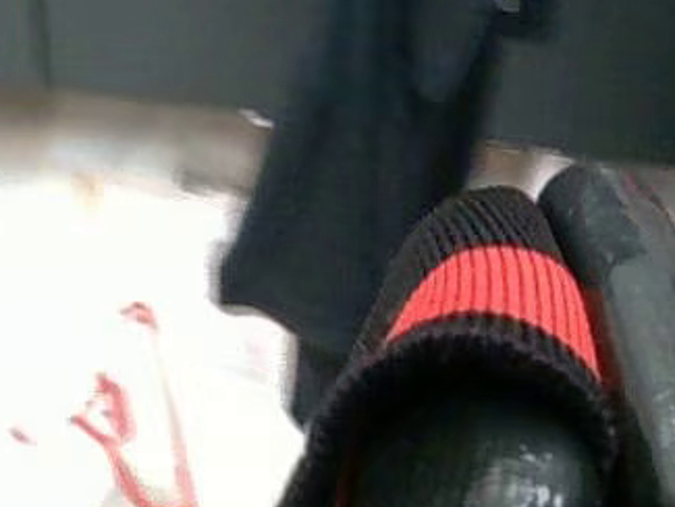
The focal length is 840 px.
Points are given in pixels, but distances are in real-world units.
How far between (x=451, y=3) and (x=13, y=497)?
26.76 inches

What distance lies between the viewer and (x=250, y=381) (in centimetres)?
104.6

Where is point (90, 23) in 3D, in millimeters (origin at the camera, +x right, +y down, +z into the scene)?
(-291, -273, 1030)

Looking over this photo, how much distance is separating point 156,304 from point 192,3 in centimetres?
38.5

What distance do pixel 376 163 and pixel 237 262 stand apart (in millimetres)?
123

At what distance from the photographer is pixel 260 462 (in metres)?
0.96

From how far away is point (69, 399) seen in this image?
0.99 m

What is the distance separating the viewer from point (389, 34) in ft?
1.77

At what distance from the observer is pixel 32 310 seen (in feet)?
3.58

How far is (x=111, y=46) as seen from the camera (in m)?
1.05

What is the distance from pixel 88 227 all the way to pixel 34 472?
410 mm

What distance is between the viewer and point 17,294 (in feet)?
3.65

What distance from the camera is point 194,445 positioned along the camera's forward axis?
96.5cm

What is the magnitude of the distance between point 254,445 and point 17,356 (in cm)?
30.6

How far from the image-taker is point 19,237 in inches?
47.01

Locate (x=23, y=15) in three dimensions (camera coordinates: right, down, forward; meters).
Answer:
(-0.366, -0.280, 1.025)

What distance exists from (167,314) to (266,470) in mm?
272

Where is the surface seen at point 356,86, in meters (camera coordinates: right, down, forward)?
(0.013, -0.106, 0.534)
